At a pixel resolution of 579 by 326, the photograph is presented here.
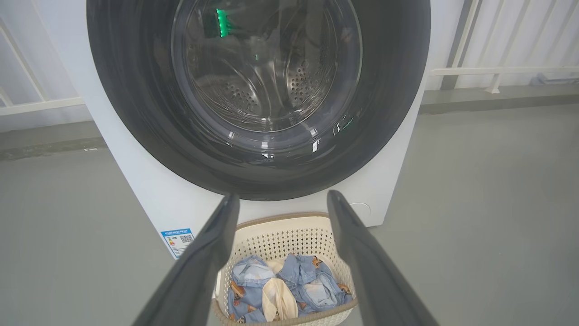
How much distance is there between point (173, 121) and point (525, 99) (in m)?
1.802

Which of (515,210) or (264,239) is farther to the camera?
(515,210)

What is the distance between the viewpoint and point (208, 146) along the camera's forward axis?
1.301 feet

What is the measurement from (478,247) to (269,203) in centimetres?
57.1

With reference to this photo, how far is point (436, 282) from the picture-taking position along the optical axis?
0.519 m

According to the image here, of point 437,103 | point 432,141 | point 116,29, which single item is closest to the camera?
point 116,29

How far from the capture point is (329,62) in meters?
0.407

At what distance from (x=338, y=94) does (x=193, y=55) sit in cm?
25.7

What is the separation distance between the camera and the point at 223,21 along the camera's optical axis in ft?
1.116

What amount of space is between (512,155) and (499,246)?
0.559 meters

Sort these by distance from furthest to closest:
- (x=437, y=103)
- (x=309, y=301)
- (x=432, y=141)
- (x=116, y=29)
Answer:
1. (x=437, y=103)
2. (x=432, y=141)
3. (x=309, y=301)
4. (x=116, y=29)

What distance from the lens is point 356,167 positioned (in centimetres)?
44.5

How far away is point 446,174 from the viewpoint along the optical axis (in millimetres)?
838

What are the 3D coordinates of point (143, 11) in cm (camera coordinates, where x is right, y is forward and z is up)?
(-18.1, 27.1, 18.2)

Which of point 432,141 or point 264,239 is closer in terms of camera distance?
point 264,239

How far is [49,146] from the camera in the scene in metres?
0.943

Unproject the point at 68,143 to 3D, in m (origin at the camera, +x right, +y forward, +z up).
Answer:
(-0.975, 0.960, 0.065)

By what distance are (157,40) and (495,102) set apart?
165.9 centimetres

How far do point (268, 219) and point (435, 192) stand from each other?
1.957 ft

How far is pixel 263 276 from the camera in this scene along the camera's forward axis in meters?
0.473

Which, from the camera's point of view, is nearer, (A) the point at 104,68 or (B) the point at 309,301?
(A) the point at 104,68

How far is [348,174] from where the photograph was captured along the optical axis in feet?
1.482

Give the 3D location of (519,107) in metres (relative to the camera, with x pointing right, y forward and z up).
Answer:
(1.372, 1.278, 0.300)
